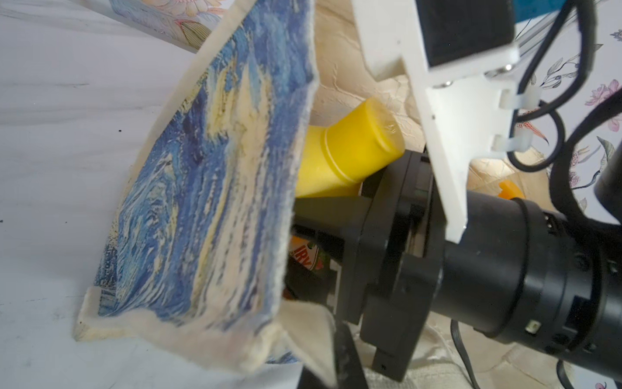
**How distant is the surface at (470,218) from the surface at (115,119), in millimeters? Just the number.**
388

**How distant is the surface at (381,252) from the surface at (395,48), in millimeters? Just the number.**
62

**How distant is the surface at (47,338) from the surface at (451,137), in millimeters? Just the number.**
316

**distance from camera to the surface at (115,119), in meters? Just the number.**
0.356

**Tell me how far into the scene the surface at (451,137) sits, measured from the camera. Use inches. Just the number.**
3.9

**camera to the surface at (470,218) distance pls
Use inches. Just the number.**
4.4

